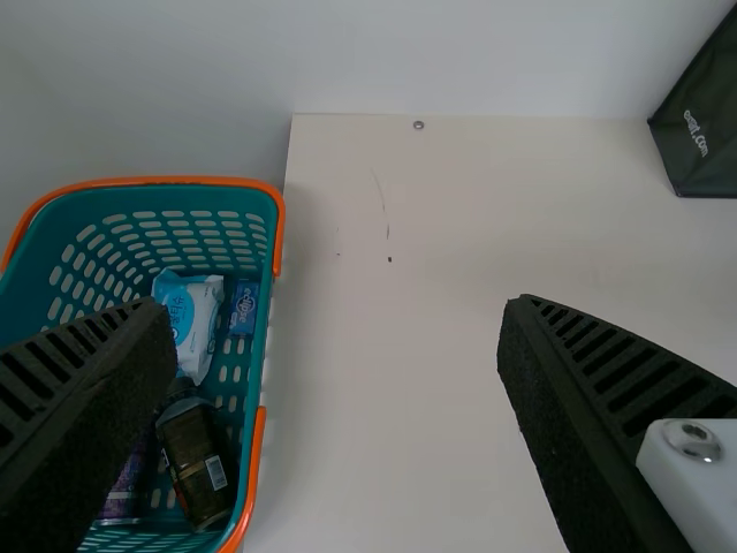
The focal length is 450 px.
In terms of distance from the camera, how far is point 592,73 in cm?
54.9

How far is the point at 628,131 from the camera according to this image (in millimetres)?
597

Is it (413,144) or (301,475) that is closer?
(301,475)

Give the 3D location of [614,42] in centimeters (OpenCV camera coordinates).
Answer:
(28.4, -26.3, 51.4)

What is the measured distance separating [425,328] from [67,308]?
0.394 m

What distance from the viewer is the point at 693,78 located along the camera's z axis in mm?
522

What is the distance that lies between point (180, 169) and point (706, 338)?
0.728m

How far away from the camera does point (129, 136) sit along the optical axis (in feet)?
2.113

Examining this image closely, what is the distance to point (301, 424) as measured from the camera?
42.4 centimetres

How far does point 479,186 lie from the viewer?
55.3 centimetres

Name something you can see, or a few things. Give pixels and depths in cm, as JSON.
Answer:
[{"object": "purple can", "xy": [121, 501], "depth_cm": 46.4}, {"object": "small dark blue packet", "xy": [244, 308], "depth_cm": 60.3}, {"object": "dark bottle", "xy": [196, 455], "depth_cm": 47.4}]

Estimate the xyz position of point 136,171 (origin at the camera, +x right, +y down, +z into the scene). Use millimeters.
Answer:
(-367, -155, 706)

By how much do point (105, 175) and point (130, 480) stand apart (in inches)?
18.71

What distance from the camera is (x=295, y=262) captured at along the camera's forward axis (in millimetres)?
504

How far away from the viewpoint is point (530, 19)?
1.611ft

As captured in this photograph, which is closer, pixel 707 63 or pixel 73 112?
pixel 707 63

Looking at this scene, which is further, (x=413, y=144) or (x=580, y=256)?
(x=413, y=144)

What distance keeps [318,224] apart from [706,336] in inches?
17.06
